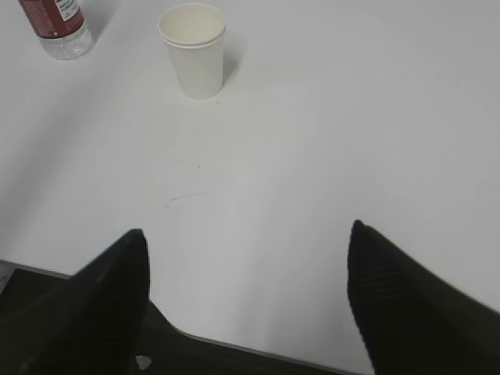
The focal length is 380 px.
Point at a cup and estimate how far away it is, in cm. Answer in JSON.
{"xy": [194, 49], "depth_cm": 39.6}
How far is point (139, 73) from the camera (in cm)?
50.1
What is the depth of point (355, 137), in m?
0.437
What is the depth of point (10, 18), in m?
0.571
